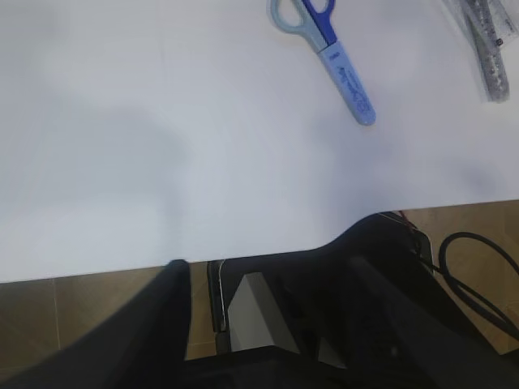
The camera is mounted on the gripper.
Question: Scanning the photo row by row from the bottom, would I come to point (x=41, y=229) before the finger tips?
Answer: No.

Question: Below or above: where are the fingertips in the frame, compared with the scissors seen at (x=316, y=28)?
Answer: The fingertips appear below the scissors seen at (x=316, y=28) in the frame.

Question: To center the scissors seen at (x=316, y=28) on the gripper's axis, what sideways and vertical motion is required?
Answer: You'd move 3.9 centimeters right and 7.2 centimeters up.

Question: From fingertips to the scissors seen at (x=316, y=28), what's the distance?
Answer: Something like 23.8 centimeters.

